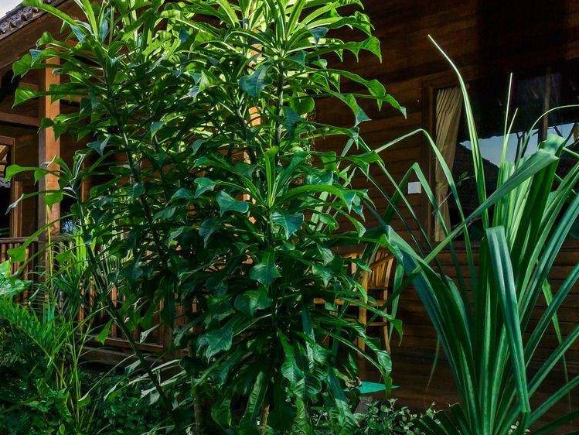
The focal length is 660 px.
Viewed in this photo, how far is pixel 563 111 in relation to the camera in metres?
5.84

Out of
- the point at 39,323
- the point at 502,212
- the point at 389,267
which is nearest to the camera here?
the point at 502,212

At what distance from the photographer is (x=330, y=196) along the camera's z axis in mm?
2216

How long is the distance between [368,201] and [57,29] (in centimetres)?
418

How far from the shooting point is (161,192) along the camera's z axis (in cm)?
209

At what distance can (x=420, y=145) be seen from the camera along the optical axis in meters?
5.95

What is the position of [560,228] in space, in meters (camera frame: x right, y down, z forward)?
(0.64, 0.04, 1.77)

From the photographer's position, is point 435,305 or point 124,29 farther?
point 124,29

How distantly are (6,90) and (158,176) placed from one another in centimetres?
628

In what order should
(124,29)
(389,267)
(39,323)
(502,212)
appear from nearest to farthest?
1. (502,212)
2. (124,29)
3. (39,323)
4. (389,267)

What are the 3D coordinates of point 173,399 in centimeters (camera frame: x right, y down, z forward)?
(-45, 70, 241)

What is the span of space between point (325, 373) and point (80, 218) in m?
1.02

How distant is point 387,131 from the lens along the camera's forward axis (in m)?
6.12

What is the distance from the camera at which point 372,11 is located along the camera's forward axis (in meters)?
6.17

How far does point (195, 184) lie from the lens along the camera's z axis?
1925 millimetres

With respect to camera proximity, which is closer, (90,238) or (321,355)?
(321,355)

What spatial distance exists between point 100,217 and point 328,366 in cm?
89

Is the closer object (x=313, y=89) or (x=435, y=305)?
(x=435, y=305)

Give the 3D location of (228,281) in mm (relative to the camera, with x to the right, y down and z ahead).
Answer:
(-192, 192, 1925)

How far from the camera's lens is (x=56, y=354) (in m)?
3.28

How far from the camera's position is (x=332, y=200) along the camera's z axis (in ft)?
7.24

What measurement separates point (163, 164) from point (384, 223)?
2.38ft

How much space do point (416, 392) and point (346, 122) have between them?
8.74 feet
